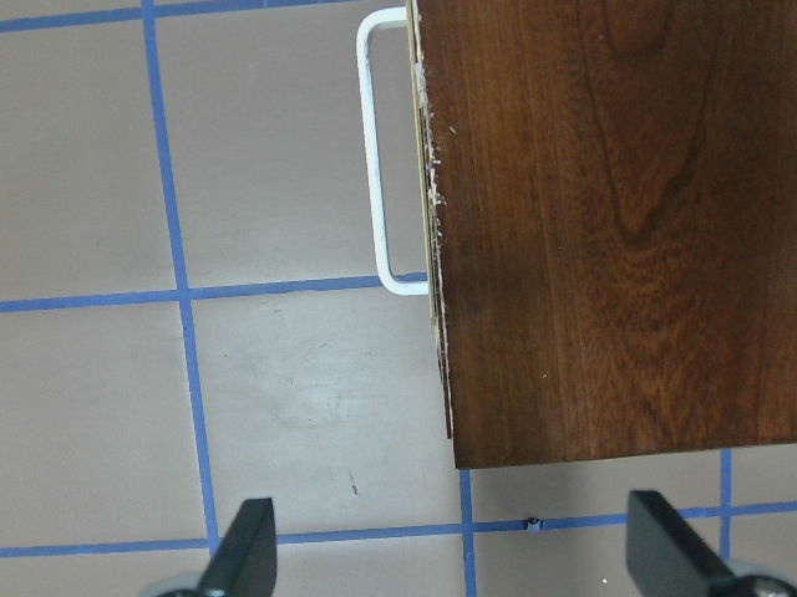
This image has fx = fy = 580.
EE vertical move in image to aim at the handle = up
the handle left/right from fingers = 1.8cm left
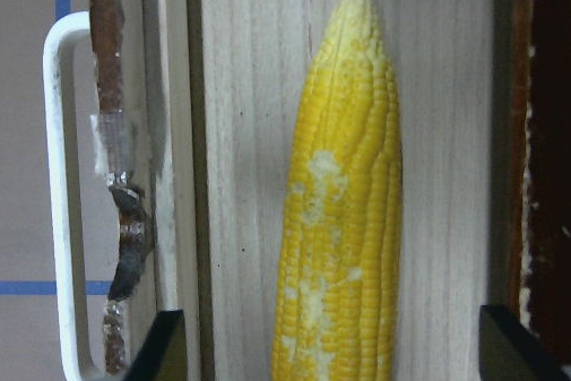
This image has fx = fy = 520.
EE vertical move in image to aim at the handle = up
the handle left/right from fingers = 10.1cm left
